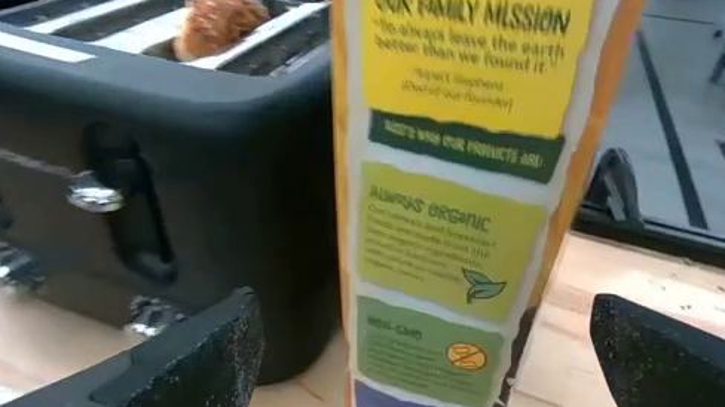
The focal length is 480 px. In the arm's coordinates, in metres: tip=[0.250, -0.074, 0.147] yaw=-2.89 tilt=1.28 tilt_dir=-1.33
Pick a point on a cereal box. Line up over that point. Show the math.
Cereal box: at (462, 216)
Going straight down, the gripper lands: below the picture
Offset right in the picture ≈ 0.009 m
Offset up in the picture ≈ 0.029 m
Picture right, in the arm's axes = (cos(yaw), sin(yaw)) = (cos(-2.89), sin(-2.89)) = (-0.969, -0.249)
Picture up, in the arm's axes = (-sin(yaw), cos(yaw)) = (0.249, -0.969)
Move = offset right * picture right + offset up * picture up = 0.009 * (-0.969, -0.249) + 0.029 * (0.249, -0.969) = (-0.001, -0.030) m
Target = tip + move = (0.250, -0.074) + (-0.001, -0.030) = (0.249, -0.104) m
Length of the move = sqrt((-0.001)^2 + (-0.030)^2) = 0.030 m
Lined up before the move (within 0.02 m)? 0.030 >= 0.02, so no
